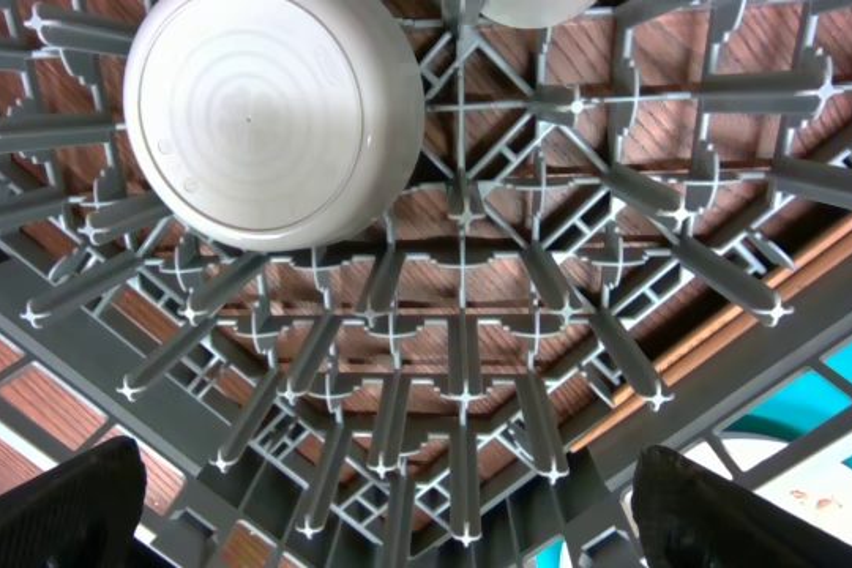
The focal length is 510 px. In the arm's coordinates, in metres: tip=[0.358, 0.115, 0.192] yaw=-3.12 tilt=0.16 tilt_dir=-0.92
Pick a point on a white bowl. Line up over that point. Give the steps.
White bowl: pixel (275, 97)
Spot straight below the gripper: (424, 234)
Error right in the image: about -0.049 m
Error up in the image: about 0.067 m
Image right, in the arm's axes = (cos(yaw), sin(yaw)) = (cos(-3.12), sin(-3.12)) = (-1.000, -0.022)
Image up, in the arm's axes = (-sin(yaw), cos(yaw)) = (0.022, -1.000)
Move = error right * image right + error up * image up = -0.049 * (-1.000, -0.022) + 0.067 * (0.022, -1.000) = (0.050, -0.066) m
New position = tip + move = (0.358, 0.115) + (0.050, -0.066) = (0.408, 0.049) m
Distance to move = sqrt(0.050^2 + (-0.066)^2) = 0.083 m
Lined up before the move (within 0.02 m)? 0.083 >= 0.02, so no
